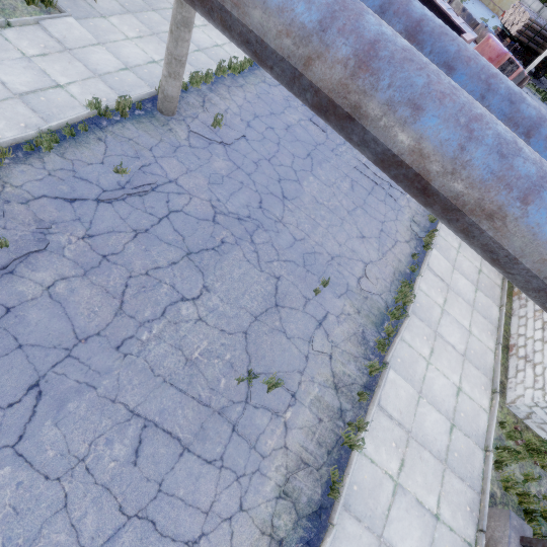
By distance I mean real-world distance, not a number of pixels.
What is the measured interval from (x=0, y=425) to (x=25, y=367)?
77cm

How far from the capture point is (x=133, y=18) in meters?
9.80

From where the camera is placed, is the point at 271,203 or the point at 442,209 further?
the point at 271,203

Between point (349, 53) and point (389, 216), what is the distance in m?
9.54

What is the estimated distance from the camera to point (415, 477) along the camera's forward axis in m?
6.55

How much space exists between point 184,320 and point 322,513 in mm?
4043

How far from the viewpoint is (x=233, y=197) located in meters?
8.06

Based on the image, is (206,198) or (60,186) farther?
(206,198)

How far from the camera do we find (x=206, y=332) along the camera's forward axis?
20.2 ft

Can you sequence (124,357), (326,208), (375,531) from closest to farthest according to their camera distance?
(124,357) → (375,531) → (326,208)

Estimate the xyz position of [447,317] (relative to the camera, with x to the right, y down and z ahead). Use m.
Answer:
(4.96, 1.24, 9.26)

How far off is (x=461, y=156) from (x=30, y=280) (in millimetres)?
6200

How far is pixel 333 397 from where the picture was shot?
6.63m

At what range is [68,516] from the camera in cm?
426

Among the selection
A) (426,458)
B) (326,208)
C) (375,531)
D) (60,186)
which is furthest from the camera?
(326,208)

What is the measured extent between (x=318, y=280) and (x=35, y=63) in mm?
8351

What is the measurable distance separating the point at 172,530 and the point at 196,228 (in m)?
5.25

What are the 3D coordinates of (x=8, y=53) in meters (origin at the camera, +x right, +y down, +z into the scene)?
(-6.01, -5.01, 7.26)

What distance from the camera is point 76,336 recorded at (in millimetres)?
5228

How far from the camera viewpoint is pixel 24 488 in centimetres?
421

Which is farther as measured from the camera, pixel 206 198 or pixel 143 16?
pixel 143 16

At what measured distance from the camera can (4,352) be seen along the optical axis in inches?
187

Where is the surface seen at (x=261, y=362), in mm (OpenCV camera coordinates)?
(-222, 1711, 6335)
